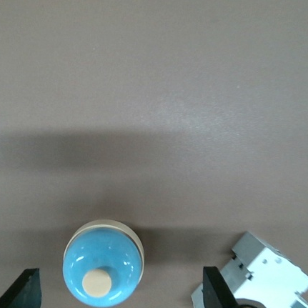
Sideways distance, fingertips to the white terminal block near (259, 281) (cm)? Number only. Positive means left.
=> -9.4
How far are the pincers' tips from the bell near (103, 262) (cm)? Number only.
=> 3.0
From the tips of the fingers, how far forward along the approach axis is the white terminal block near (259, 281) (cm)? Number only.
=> 2.4
